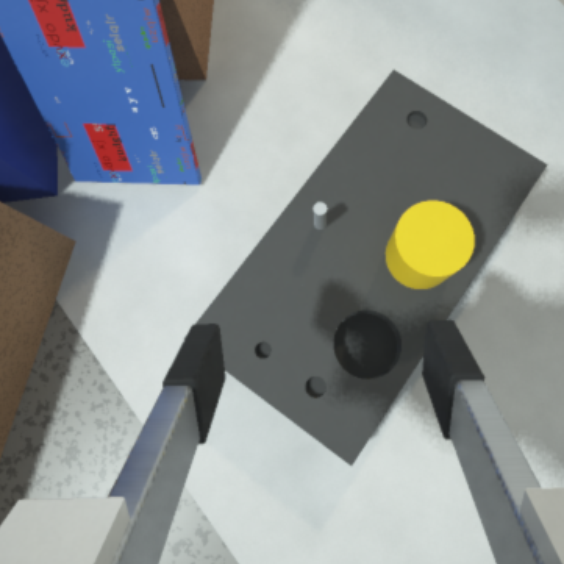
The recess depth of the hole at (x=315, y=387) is 6 mm.
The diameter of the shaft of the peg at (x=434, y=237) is 34 mm.
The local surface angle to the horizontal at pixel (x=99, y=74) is 62°.
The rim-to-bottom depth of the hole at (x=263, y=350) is 5 mm.
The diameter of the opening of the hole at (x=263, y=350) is 8 mm.
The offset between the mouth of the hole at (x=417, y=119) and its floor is 4 mm.
